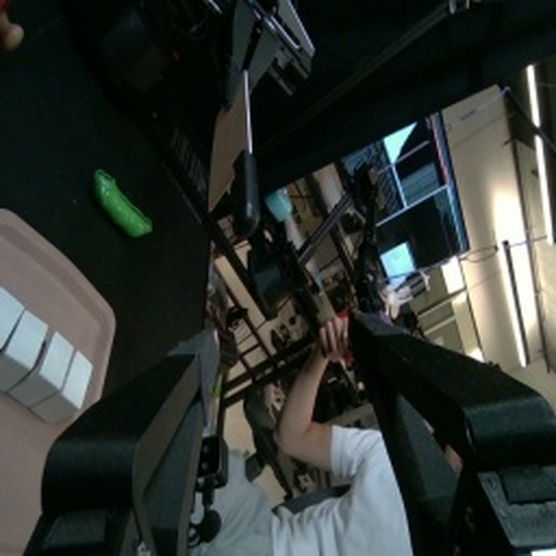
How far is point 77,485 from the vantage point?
68 mm

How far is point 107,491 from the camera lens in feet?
0.225

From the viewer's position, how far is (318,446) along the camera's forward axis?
0.947 m

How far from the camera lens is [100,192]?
0.448m

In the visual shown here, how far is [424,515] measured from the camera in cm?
9.9
